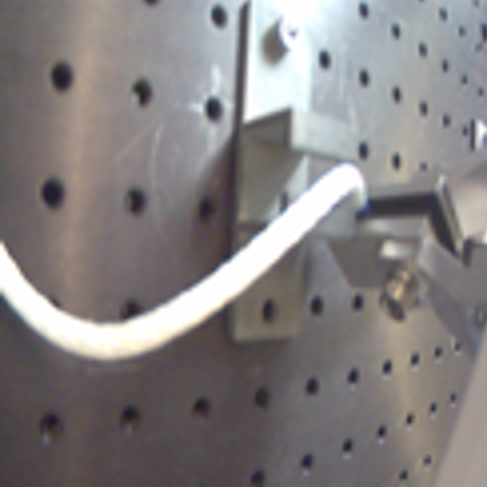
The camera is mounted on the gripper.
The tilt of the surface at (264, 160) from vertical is 89 deg.
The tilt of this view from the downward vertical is 34 deg.
